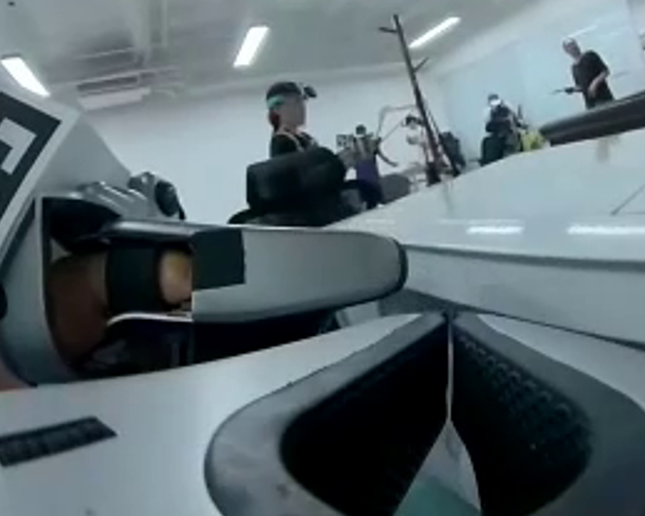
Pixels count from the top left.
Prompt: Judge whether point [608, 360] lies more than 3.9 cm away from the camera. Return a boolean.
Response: true

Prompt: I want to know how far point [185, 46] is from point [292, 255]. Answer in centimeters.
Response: 539.0 cm

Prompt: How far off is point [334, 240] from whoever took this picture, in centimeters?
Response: 14.7 cm

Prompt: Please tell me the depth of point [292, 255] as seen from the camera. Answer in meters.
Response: 0.148 m

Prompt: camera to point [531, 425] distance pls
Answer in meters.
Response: 0.077 m

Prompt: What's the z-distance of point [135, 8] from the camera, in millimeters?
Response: 3470 mm

